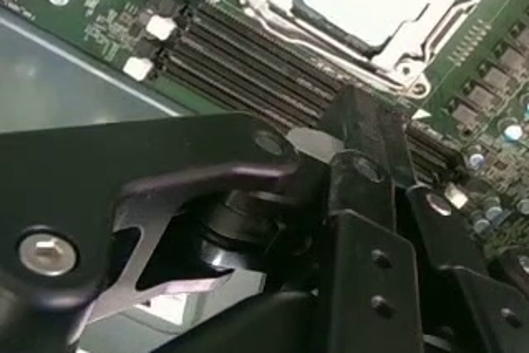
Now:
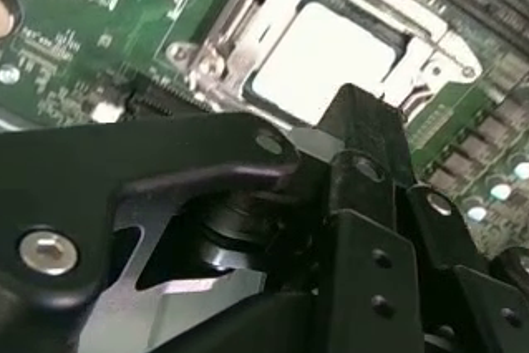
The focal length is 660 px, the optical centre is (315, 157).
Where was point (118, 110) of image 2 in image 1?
[170, 25]
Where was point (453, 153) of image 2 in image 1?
[491, 68]
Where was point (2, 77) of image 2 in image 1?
out of view
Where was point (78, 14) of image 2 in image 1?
out of view
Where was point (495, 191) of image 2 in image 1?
out of view
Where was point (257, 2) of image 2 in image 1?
out of view
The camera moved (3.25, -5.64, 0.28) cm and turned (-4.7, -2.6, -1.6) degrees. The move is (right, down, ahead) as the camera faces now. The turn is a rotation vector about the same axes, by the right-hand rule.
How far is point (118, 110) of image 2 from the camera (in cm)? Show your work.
Same point in image 1: (170, 25)
Lens distortion: small
Corrected for the turn = (170, 25) rotated by (4.7, 2.6, 1.6) degrees = (203, -35)
Disparity in y = -35 − 110 = -145 px
Pixels from centre = -35 − 157 = -192 px
Depth = (focal length × move down − pixels from centre × move ahead) ÷ disparity = (660 × (-5.64) − (-192) × 0.28) ÷ (-145) = (-3722.4 − (-53.76)) ÷ (-145) = -3668.64 ÷ (-145) = 25.3 cm
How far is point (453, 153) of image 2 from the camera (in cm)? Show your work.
Same point in image 1: (491, 68)
Lens distortion: small
Corrected for the turn = (491, 68) rotated by (4.7, 2.6, 1.6) degrees = (530, 16)
Disparity in y = 16 − 153 = -137 px
Pixels from centre = 16 − 157 = -141 px
Depth = (focal length × move down − pixels from centre × move ahead) ÷ disparity = (660 × (-5.64) − (-141) × 0.28) ÷ (-137) = (-3722.4 − (-39.48)) ÷ (-137) = -3682.92 ÷ (-137) = 26.9 cm
